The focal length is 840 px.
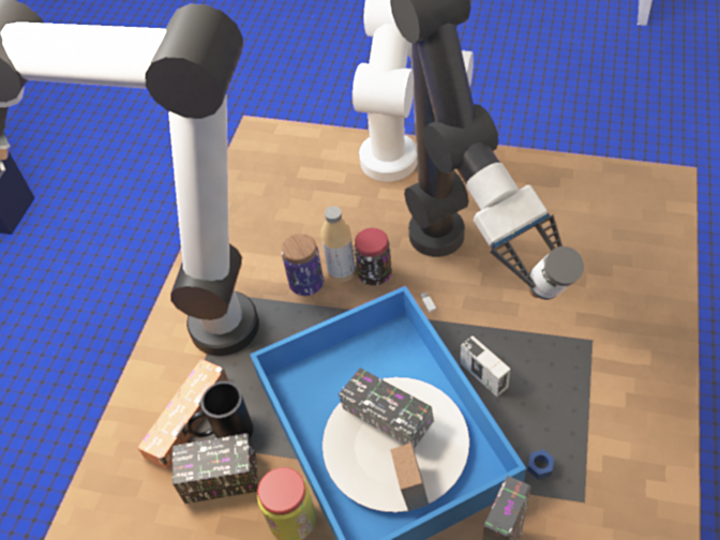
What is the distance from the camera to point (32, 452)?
6.995 feet

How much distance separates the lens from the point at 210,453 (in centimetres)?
134.0

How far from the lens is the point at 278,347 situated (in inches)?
57.47

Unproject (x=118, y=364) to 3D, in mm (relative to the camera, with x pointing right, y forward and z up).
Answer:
(-640, 2272, -252)

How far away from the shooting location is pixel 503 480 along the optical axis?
1273 mm

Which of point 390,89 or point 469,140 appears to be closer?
point 469,140

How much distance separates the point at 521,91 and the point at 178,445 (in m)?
1.904

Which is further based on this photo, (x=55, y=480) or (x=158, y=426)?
(x=55, y=480)

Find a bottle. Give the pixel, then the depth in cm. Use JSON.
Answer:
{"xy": [556, 272], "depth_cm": 123.8}

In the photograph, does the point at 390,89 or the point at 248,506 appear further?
the point at 390,89

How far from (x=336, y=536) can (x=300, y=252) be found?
51.5 cm

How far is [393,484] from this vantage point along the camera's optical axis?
1.356 meters

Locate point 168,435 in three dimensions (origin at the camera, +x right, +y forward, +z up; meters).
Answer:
(-0.315, 1.407, -0.273)

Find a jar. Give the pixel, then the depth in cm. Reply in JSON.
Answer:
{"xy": [302, 265], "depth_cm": 153.7}

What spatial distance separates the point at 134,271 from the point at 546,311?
1357 millimetres

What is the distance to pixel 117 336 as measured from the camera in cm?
232.8

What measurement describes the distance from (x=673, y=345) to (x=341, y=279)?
0.623 m

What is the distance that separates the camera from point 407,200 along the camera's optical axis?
159.9 centimetres

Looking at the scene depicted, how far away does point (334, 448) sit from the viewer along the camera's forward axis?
1393 mm
